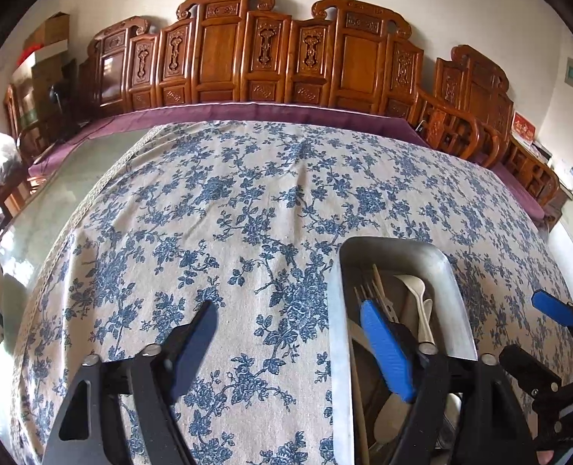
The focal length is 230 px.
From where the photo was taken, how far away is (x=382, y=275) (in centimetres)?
24.1

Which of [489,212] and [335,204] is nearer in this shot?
[335,204]

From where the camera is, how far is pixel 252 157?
399 millimetres

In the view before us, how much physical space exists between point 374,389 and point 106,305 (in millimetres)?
280

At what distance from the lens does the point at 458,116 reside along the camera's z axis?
0.636 m

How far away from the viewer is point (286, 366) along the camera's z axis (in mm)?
174

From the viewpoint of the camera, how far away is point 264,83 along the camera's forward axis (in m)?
0.982

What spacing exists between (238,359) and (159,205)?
0.238 meters

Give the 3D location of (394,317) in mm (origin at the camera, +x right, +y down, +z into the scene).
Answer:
(102, 79, 193)

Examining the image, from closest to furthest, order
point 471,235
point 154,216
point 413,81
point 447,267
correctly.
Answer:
point 447,267, point 154,216, point 471,235, point 413,81

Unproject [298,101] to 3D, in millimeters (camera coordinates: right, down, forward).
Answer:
(56, -653, 1037)

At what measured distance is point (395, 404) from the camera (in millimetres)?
143

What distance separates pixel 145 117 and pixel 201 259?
1067 millimetres

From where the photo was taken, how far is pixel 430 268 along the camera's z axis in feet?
0.714

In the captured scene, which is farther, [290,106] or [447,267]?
[290,106]

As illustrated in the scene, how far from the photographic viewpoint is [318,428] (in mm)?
137

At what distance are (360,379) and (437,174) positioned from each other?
1.528 feet

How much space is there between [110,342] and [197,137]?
1.381 feet

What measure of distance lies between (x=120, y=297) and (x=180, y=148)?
0.328m

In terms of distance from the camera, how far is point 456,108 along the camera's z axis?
0.651 m

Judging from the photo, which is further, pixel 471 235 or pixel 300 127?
pixel 300 127

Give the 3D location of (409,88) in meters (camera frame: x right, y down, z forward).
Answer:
(0.642, -0.770, 0.936)

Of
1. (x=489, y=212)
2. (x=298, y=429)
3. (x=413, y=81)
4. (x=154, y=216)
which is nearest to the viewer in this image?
(x=298, y=429)
